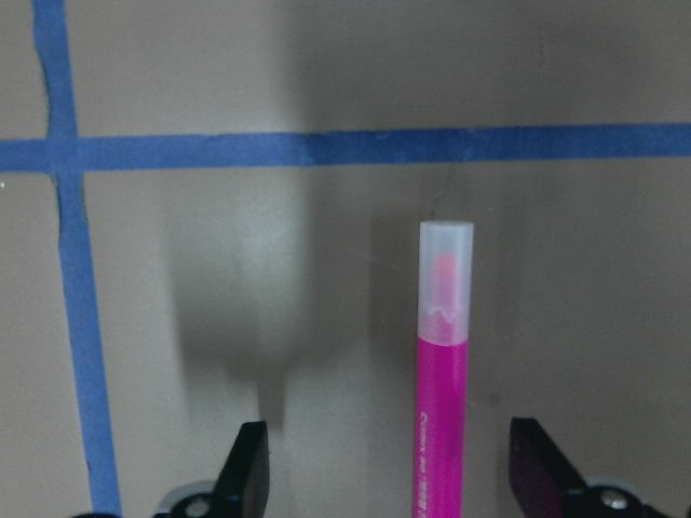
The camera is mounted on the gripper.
Question: Camera-to-point (590, 160) range in cm?
Answer: Close to 15.2 cm.

Question: Depth estimate for point (184, 269), please. I need it in cm.
Answer: About 15.7 cm from the camera.

Question: what is distance of point (129, 481) to the camera
I need it in cm.
Answer: Maybe 16.9 cm.

